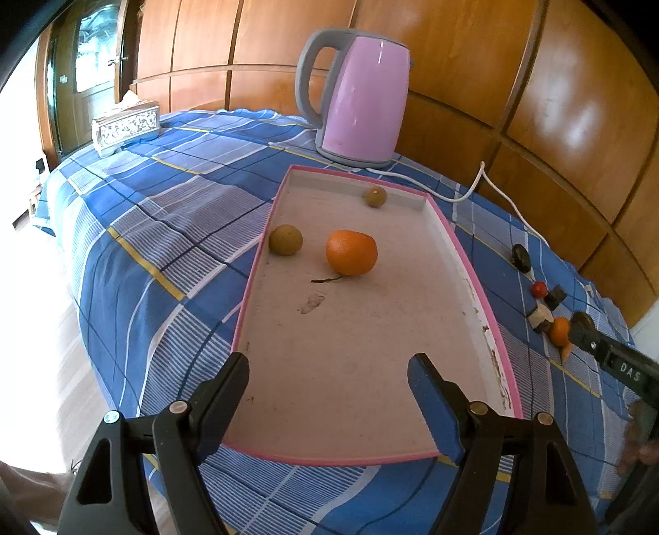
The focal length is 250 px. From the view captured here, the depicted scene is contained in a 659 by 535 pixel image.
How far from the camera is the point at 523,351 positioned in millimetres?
206

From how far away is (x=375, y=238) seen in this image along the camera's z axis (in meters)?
0.260

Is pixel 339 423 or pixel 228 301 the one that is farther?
pixel 228 301

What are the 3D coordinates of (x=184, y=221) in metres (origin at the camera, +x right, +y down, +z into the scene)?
(-0.149, -0.068, 0.227)

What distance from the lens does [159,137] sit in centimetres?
42.5

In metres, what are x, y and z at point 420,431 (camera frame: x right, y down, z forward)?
(0.061, 0.094, 0.137)

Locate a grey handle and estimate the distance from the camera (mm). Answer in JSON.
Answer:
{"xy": [304, 77], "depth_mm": 291}

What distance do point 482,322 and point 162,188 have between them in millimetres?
402

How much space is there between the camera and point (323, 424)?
133 mm

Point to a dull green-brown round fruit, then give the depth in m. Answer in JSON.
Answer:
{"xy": [286, 240], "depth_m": 0.207}

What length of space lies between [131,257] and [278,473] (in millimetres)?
221

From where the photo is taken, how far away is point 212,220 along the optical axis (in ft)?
0.775

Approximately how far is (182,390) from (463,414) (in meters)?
0.164

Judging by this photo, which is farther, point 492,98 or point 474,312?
point 492,98

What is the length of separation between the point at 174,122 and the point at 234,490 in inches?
31.91

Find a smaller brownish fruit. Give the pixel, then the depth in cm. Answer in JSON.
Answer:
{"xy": [375, 195], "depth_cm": 29.4}

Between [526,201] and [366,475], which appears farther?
[526,201]

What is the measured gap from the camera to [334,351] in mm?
167

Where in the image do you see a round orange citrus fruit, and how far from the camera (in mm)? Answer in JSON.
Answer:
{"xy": [351, 252], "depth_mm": 192}

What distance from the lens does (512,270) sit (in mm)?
307

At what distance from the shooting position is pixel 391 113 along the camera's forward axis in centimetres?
33.3
